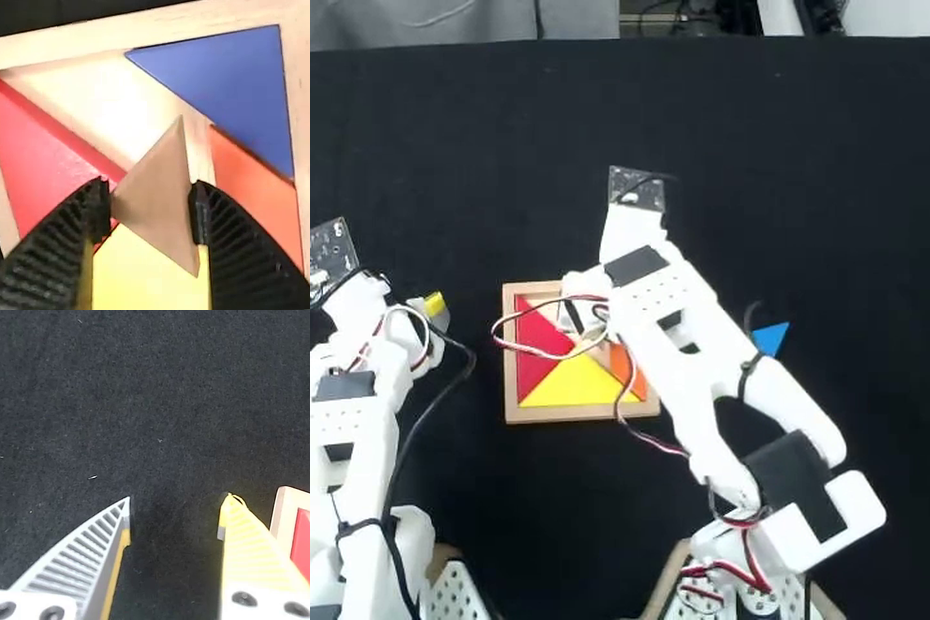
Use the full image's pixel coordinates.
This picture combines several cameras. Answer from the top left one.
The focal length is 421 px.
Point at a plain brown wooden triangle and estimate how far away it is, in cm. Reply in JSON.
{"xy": [158, 195], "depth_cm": 12.1}
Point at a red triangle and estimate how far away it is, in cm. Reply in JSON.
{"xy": [37, 144], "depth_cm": 15.5}
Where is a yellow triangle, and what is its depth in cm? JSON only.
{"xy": [141, 286], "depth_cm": 16.4}
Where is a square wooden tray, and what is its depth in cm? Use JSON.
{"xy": [303, 106], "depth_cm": 13.6}
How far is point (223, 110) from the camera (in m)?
0.140
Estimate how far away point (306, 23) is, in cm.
12.7
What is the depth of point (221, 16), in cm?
13.1
